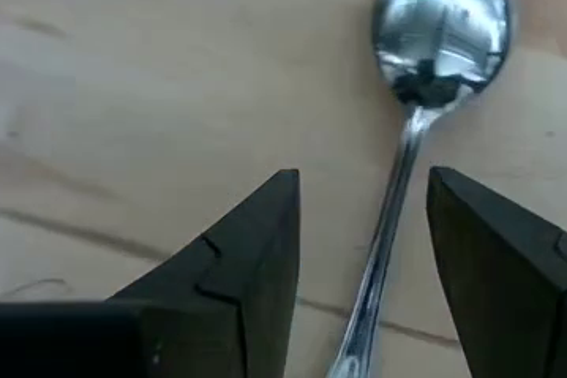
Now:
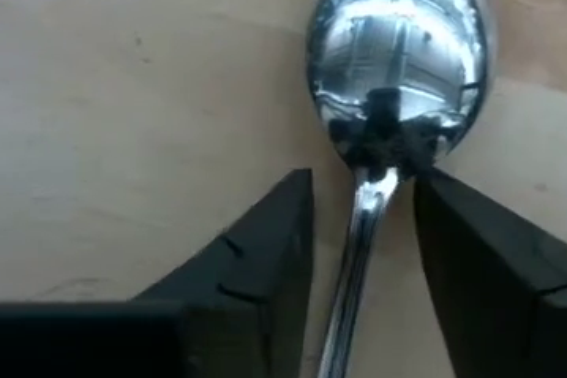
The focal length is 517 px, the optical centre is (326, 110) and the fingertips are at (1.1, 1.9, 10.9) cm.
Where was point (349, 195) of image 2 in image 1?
[401, 120]
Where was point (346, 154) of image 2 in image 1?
[400, 93]
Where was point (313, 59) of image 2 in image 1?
[376, 27]
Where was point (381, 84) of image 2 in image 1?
[426, 48]
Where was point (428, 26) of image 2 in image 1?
[466, 5]
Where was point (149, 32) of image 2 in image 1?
[253, 3]
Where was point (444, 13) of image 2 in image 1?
out of view
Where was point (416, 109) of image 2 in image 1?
[452, 68]
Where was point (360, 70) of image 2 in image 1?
[411, 37]
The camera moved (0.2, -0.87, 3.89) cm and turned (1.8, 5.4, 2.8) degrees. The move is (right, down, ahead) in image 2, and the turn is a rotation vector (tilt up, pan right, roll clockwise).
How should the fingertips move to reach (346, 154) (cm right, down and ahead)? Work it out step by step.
Match in image 1: (400, 93)
Lens distortion: small
With the camera's turn undone = (400, 93) rotated by (-1.8, -5.4, -2.8) degrees = (350, 107)
Disparity in y = 107 - 154 = -47 px
Pixels from centre = 107 - 110 = -3 px
Depth = (focal length * move down - pixels from centre * move ahead) / disparity = (517 * (-0.87) - (-3) * 3.89) / (-47) = (-449.79 - (-11.67)) / (-47) = -438.12 / (-47) = 9.3 cm
Right of the camera = (x - centre x) * depth / focal length = (346 - 326) * 9.3 / 517 = 0.4 cm
Down from the camera = (y - centre y) * depth / focal length = (154 - 110) * 9.3 / 517 = 0.8 cm
Offset = (right, down, depth) - fingertips = (0.4, 0.8, 9.3) - (1.1, 1.9, 10.9) = (-0.7, -1.1, -1.6) cm
Between the fingers? maybe
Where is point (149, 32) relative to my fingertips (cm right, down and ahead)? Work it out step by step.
Match in image 1: (253, 3)
Lens distortion: small
With the camera's turn undone = (253, 3) rotated by (-1.8, -5.4, -2.8) degrees = (198, 23)
Disparity in x = 198 - 149 = 49 px
Pixels from centre = 198 - 326 = -128 px
Depth = (focal length * move right - pixels from centre * move ahead) / disparity = (517 * 0.2 - (-128) * 3.89) / 49 = (103.4 - (-497.92)) / 49 = 601.32 / 49 = 12.3 cm
Right of the camera = (x - centre x) * depth / focal length = (149 - 326) * 12.3 / 517 = -4.2 cm
Down from the camera = (y - centre y) * depth / focal length = (32 - 110) * 12.3 / 517 = -1.9 cm
Offset = (right, down, depth) - fingertips = (-4.2, -1.9, 12.3) - (1.1, 1.9, 10.9) = (-5.3, -3.8, 1.4) cm
Between the fingers? no
